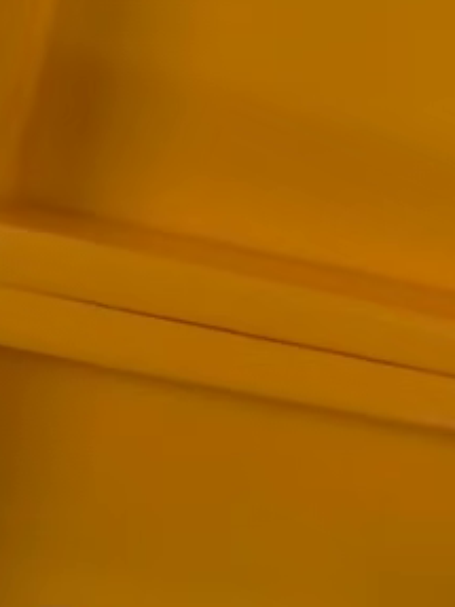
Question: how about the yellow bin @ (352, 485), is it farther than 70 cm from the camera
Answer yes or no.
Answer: No.

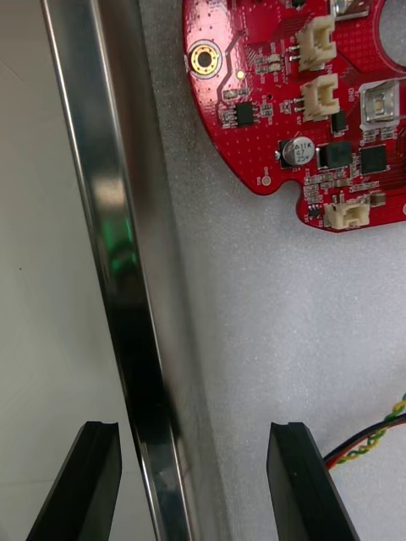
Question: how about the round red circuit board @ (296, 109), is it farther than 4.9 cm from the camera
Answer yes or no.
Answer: Yes.

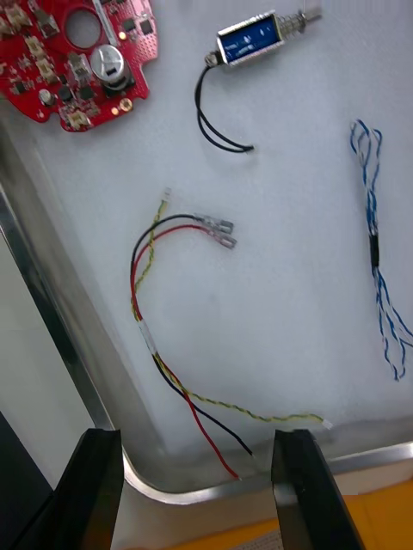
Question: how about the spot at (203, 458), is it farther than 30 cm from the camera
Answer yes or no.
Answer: No.

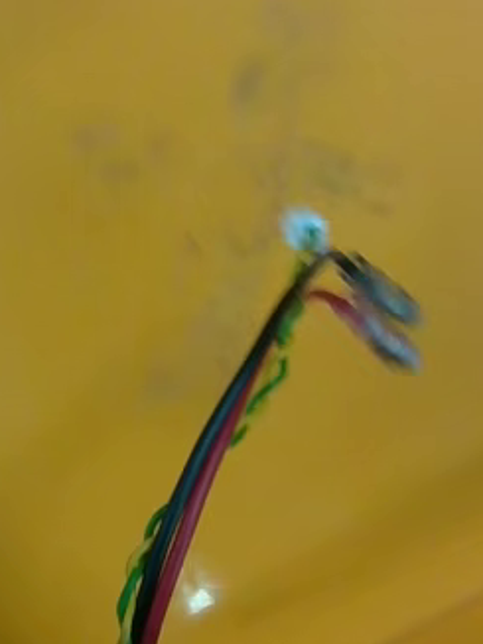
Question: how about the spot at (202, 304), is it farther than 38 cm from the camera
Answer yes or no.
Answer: No.

